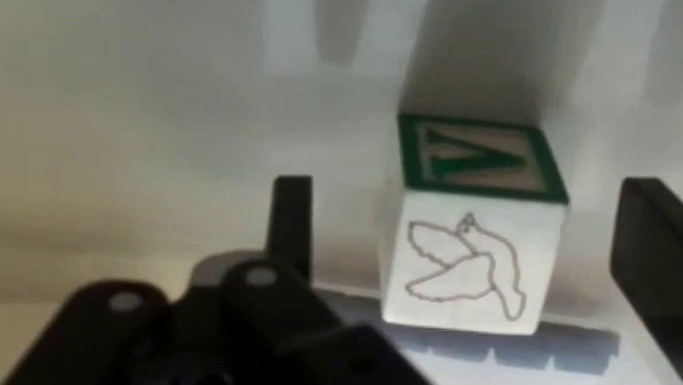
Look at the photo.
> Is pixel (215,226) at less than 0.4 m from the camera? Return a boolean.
True
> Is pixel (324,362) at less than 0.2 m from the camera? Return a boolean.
True
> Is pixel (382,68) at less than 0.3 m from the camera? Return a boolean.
True
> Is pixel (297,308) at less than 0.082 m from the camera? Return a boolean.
False
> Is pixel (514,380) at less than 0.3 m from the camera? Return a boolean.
True
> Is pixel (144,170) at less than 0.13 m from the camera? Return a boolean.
False
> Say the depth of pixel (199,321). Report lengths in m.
Relative to the camera, pixel (199,321) sits at a depth of 0.122 m.
